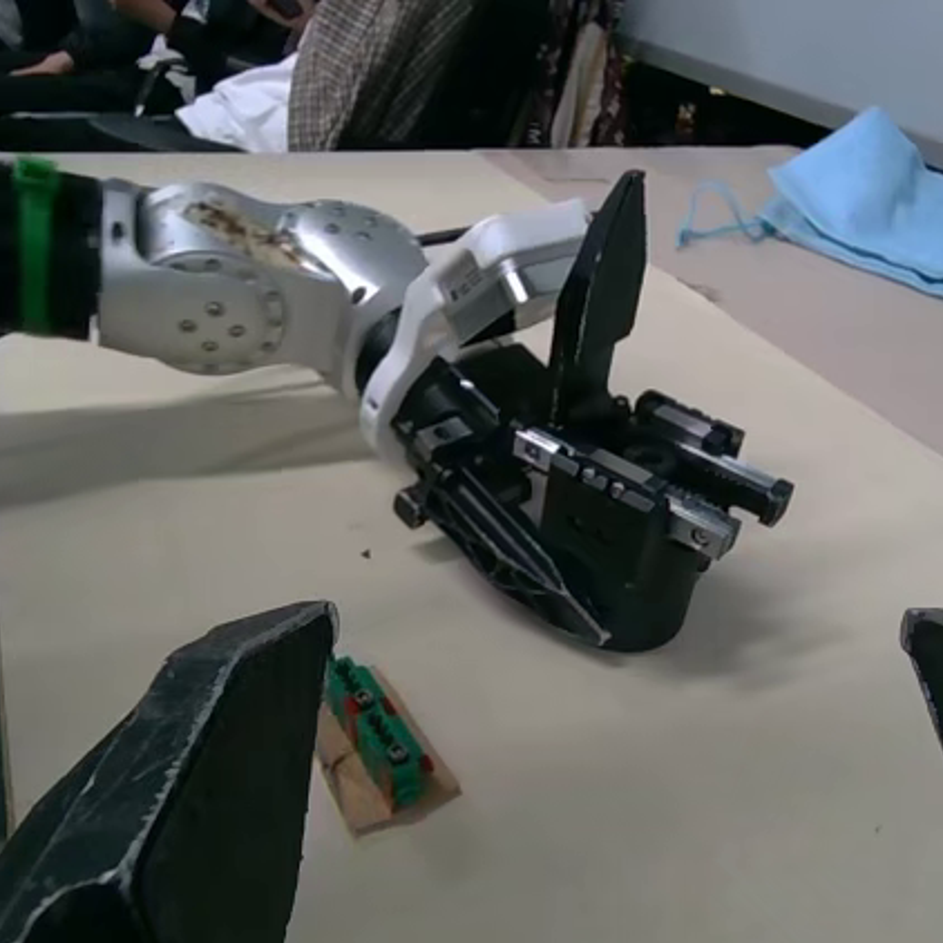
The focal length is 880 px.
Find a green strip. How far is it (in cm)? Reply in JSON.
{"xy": [34, 177], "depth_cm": 27.5}
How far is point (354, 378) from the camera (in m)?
0.319
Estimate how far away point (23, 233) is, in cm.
27.2
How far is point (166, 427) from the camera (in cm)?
34.8
